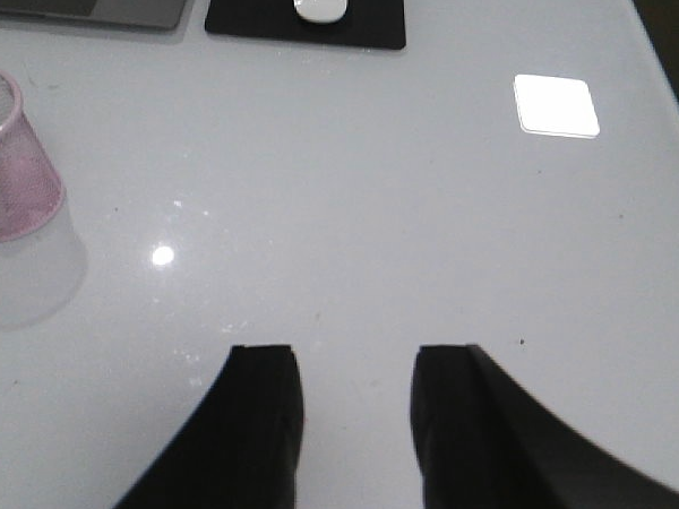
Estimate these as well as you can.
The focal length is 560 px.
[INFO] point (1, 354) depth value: 37.5 cm
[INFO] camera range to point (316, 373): 38.5 cm
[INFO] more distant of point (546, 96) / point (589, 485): point (546, 96)
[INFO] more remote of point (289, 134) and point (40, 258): point (289, 134)
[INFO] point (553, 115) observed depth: 53.9 cm
